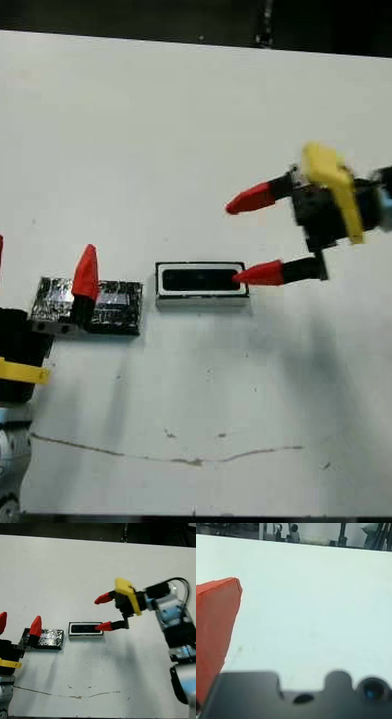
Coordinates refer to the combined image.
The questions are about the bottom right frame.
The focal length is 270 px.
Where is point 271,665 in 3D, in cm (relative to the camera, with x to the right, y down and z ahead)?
(-2.0, 3.9, 24.8)

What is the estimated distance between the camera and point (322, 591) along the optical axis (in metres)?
0.42

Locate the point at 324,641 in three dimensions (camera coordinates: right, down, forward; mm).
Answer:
(32, 22, 288)

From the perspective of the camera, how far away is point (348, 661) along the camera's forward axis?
258 millimetres

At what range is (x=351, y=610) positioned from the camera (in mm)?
363

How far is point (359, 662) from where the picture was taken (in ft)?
0.84

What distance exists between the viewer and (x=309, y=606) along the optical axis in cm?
36.8

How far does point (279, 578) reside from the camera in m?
0.47

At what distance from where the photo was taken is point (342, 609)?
0.36 m

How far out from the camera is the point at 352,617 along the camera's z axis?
13.55 inches

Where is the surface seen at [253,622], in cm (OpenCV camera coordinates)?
(-4.5, 0.1, 31.8)

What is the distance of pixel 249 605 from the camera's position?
0.36 m
